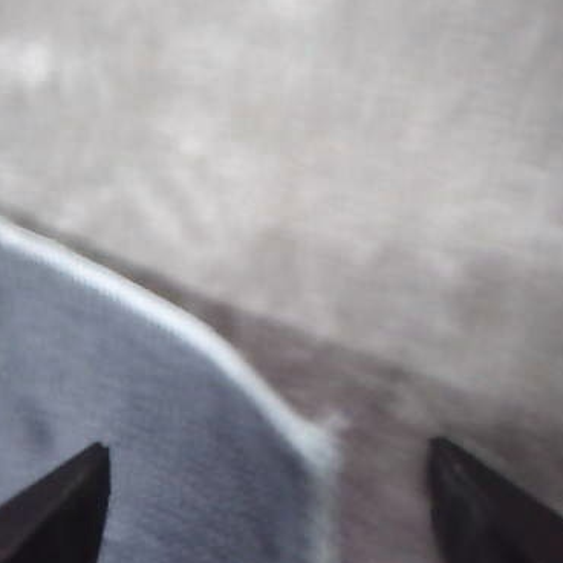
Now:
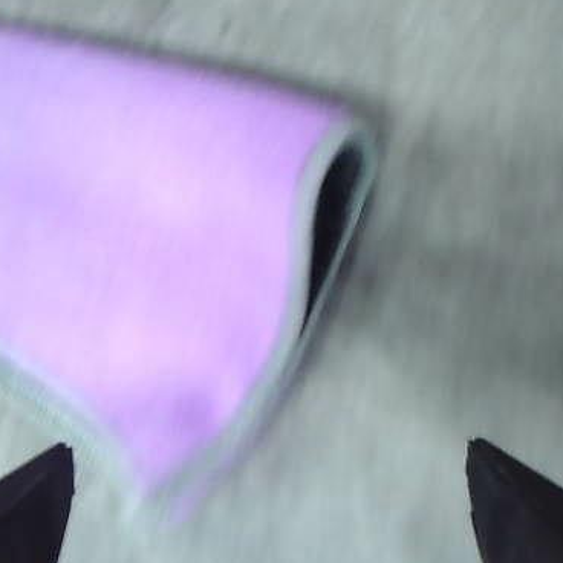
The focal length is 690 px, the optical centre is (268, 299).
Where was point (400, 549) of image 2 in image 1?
out of view
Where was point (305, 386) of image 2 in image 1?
out of view
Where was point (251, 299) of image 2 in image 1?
out of view
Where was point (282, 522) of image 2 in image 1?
out of view
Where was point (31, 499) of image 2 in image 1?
on the gripper
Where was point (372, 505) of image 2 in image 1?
out of view
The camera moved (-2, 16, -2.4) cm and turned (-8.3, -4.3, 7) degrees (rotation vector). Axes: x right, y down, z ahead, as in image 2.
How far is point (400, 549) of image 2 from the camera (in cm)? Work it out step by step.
Same point in image 1: out of view, so can't triangulate
Depth by eye ≈ 17.0 cm
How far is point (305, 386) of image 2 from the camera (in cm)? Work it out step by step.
Same point in image 1: out of view, so can't triangulate
Depth by eye ≈ 18.8 cm
